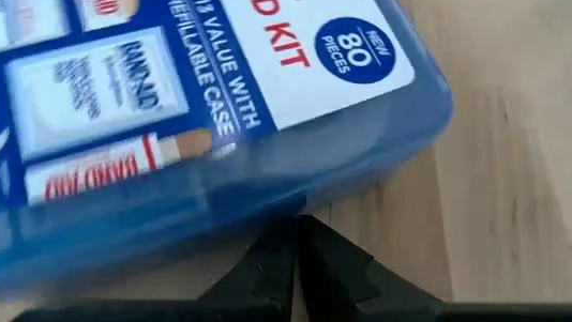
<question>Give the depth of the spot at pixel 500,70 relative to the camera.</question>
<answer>14.1cm</answer>
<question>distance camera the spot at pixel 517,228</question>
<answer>11.5cm</answer>
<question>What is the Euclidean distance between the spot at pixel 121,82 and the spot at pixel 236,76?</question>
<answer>2.5cm</answer>
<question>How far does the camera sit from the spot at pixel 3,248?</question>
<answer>6.2cm</answer>
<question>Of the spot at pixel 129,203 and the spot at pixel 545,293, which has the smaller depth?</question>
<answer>The spot at pixel 129,203</answer>
